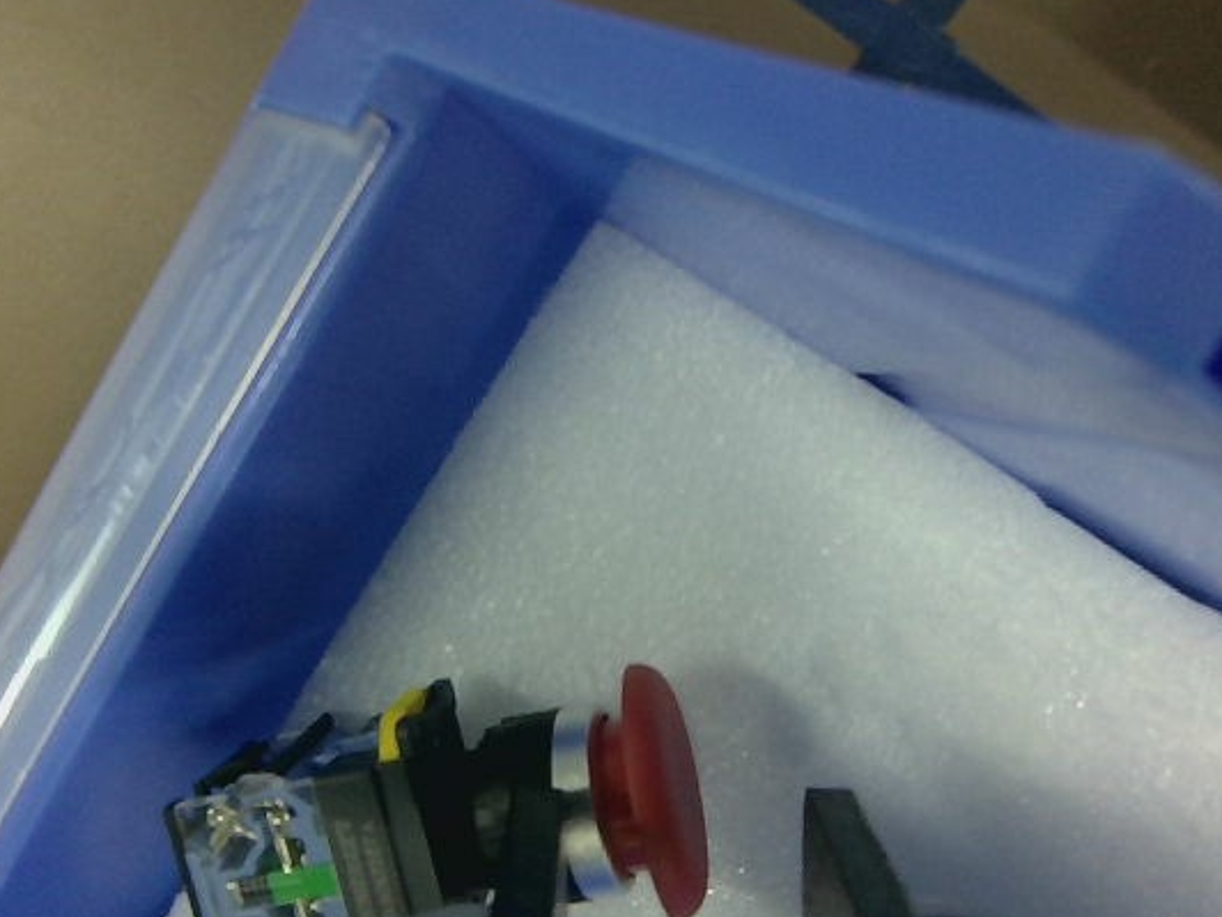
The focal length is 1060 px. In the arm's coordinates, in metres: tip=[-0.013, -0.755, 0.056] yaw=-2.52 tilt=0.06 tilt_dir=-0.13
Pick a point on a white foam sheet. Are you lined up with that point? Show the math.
White foam sheet: at (1085, 768)
Going straight down, the gripper lands at: (681, 857)
Gap right in the picture ≈ 0.070 m
Gap up in the picture ≈ 0.004 m
Picture right, in the arm's axes = (cos(yaw), sin(yaw)) = (cos(-2.52), sin(-2.52)) = (-0.813, -0.582)
Picture up, in the arm's axes = (-sin(yaw), cos(yaw)) = (0.582, -0.813)
Move = gap right * picture right + gap up * picture up = 0.070 * (-0.813, -0.582) + 0.004 * (0.582, -0.813) = (-0.055, -0.044) m
New position = tip + move = (-0.013, -0.755) + (-0.055, -0.044) = (-0.068, -0.799) m
Distance to move = sqrt((-0.055)^2 + (-0.044)^2) = 0.070 m
Lined up (within 0.02 m)? 0.070 >= 0.02, so no
